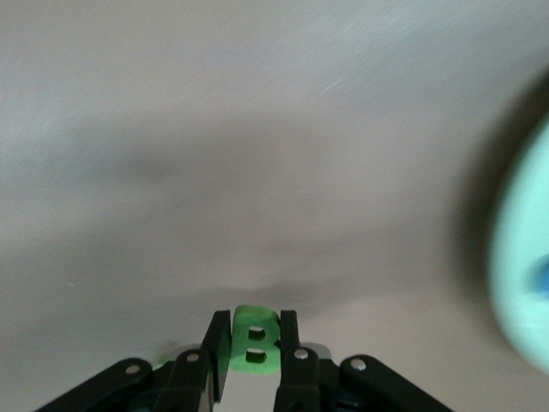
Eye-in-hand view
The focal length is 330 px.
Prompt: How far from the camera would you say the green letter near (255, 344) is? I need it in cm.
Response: Approx. 14.7 centimeters

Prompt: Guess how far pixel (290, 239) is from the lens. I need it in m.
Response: Approx. 0.183 meters

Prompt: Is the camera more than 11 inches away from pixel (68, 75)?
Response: No

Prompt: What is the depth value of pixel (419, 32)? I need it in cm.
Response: Approx. 15.2 centimeters

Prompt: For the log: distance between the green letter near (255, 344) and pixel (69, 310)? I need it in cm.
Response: Approx. 12.1 centimeters

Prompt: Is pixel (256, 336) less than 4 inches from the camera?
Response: No

